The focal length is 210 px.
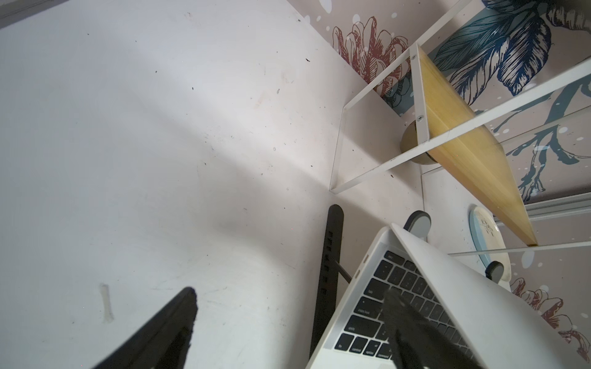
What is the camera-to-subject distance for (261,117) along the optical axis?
319 mm

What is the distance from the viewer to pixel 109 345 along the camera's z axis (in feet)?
0.527

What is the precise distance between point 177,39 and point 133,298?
297 mm

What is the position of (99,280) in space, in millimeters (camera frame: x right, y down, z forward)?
(-157, 77, 169)

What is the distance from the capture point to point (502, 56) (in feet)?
1.567

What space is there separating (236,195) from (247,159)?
0.169ft

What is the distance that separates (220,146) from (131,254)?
140 millimetres

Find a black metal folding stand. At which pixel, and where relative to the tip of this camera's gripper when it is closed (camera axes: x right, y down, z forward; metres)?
[326,271], offset (0.047, 0.066, 0.186)

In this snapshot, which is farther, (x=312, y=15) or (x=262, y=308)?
(x=312, y=15)

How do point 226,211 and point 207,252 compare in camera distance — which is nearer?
point 207,252

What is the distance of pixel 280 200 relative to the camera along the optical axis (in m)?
0.287

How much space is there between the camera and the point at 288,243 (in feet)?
0.894

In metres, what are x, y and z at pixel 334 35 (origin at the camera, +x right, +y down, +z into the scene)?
(0.108, -0.348, 0.530)

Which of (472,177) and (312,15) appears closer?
(472,177)

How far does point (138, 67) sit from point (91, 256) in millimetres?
199

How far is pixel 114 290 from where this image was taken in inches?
6.76

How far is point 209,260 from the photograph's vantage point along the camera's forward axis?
0.217m

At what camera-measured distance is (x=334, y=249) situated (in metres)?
0.300
